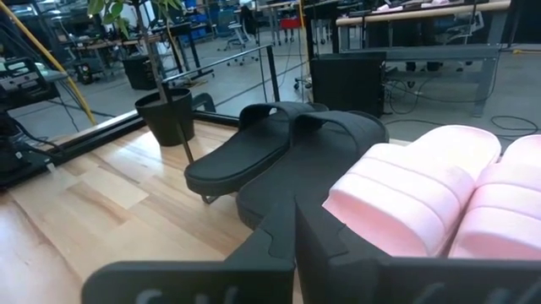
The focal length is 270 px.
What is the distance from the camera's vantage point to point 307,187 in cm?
27.3

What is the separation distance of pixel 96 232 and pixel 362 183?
360 mm

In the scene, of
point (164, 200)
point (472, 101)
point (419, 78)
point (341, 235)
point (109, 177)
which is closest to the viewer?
point (341, 235)

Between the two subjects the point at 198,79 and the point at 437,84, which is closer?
the point at 437,84

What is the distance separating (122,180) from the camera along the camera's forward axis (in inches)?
19.61

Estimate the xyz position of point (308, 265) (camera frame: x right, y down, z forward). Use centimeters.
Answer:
(1.1, 3.2, 7.7)

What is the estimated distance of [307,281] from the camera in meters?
0.08

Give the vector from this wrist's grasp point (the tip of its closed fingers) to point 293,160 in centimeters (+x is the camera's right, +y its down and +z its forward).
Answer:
(1.9, -1.0, 21.7)

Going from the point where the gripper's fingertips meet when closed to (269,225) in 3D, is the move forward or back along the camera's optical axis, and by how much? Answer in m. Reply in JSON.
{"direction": "back", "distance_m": 0.034}

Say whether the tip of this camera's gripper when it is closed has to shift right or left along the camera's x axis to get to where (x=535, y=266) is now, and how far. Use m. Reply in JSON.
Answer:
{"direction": "right", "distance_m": 0.025}

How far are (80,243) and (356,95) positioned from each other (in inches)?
93.81

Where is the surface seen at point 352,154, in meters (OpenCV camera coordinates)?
(0.101, 0.001, 0.332)

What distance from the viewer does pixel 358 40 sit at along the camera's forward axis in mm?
2905

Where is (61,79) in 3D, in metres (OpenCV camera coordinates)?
(-0.637, -0.226, 0.832)

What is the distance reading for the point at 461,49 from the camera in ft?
7.39

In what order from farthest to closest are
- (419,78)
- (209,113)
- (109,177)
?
(419,78)
(209,113)
(109,177)

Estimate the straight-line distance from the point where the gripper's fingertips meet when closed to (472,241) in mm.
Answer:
143

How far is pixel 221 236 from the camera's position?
13.26 inches

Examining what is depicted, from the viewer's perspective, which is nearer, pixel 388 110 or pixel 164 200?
pixel 164 200

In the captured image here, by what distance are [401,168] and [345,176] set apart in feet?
0.16

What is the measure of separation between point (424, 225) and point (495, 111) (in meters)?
2.79

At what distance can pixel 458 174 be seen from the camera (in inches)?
8.22

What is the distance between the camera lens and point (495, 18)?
6.581 ft

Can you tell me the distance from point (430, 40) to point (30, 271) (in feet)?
12.11

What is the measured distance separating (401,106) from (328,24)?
1316 mm

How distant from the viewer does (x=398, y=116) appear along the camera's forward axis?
8.163 ft

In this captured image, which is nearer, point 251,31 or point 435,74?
point 435,74
